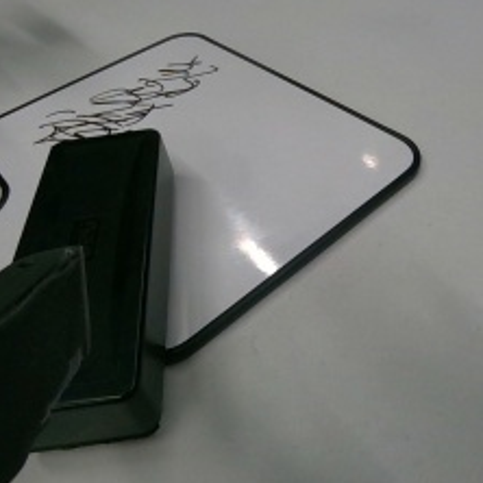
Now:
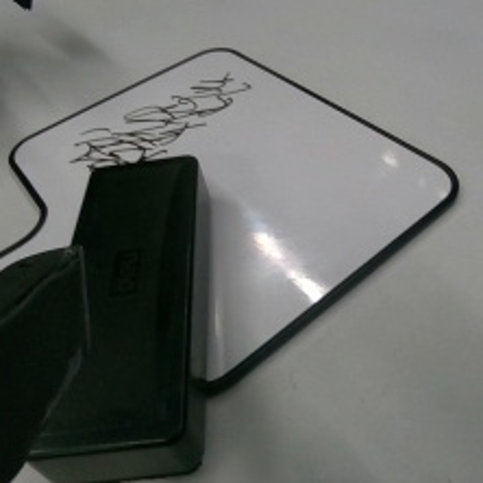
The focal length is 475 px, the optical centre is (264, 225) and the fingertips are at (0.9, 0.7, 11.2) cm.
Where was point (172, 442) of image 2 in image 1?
[126, 399]
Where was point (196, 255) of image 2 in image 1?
[155, 223]
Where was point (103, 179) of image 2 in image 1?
[63, 153]
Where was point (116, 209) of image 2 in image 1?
[75, 181]
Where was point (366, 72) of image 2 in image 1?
[334, 55]
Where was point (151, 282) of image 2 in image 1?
[107, 248]
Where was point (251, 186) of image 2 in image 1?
[215, 162]
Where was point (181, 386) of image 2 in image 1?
[135, 346]
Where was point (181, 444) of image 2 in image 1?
[134, 401]
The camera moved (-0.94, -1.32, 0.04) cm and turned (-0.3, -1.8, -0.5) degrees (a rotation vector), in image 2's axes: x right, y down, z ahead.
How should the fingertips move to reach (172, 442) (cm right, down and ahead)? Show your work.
In image 1: (126, 399)
Lens distortion: small
Without the rotation = (126, 399) rotated by (0.3, 1.8, 0.5) degrees = (141, 394)
Parallax in y = 394 - 442 = -48 px
Pixels from centre = 394 - 225 = 169 px
Depth = (focal length * move down - pixels from centre * move ahead) / parallax = (475 * (-1.32) - 169 * 0.04) / (-48) = (-627 - 6.76) / (-48) = -633.76 / (-48) = 13.2 cm
Right of the camera = (x - centre x) * depth / focal length = (172 - 264) * 13.2 / 475 = -2.6 cm
Down from the camera = (y - centre y) * depth / focal length = (442 - 225) * 13.2 / 475 = 6.0 cm
From the fingertips = (right, down, depth) - fingertips = (-2.6, 6.0, 13.2) - (0.9, 0.7, 11.2) = (-3.5, 5.3, 2.0) cm
Is that point where the fingertips would close? no
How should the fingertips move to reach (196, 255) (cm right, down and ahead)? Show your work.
In image 1: (155, 223)
Lens distortion: small
Without the rotation = (155, 223) rotated by (0.3, 1.8, 0.5) degrees = (171, 220)
Parallax in y = 220 - 255 = -35 px
Pixels from centre = 220 - 225 = -5 px
Depth = (focal length * move down - pixels from centre * move ahead) / parallax = (475 * (-1.32) - (-5) * 0.04) / (-35) = (-627 - (-0.2)) / (-35) = -626.8 / (-35) = 17.9 cm
Right of the camera = (x - centre x) * depth / focal length = (196 - 264) * 17.9 / 475 = -2.6 cm
Down from the camera = (y - centre y) * depth / focal length = (255 - 225) * 17.9 / 475 = 1.1 cm
From the fingertips = (right, down, depth) - fingertips = (-2.6, 1.1, 17.9) - (0.9, 0.7, 11.2) = (-3.5, 0.4, 6.7) cm
Is that point where the fingertips would close? no
